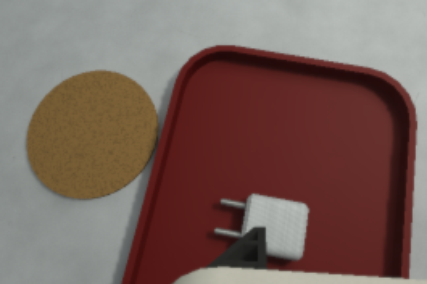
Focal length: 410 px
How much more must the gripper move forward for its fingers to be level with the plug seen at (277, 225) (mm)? To be level with the plug seen at (277, 225), the gripper must still advance 103 mm.
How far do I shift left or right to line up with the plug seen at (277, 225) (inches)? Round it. With respect to the gripper tips, the lateral displacement of the plug seen at (277, 225) is 1 in left.
